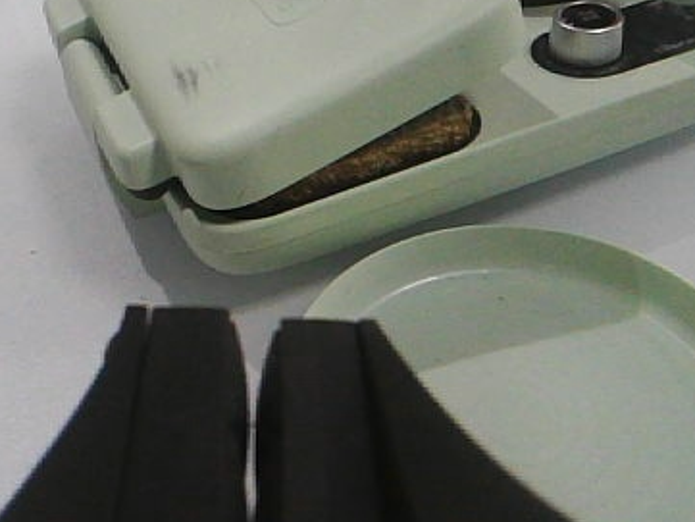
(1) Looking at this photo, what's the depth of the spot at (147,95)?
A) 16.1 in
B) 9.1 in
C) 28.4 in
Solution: A
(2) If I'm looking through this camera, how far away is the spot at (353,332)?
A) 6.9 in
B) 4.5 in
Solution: B
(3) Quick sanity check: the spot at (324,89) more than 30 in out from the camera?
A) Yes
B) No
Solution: B
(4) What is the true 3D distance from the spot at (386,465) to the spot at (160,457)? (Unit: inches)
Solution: 0.8 in
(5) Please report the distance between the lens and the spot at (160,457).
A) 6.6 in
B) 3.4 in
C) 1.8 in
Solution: B
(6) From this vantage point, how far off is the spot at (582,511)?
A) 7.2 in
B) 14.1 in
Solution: B
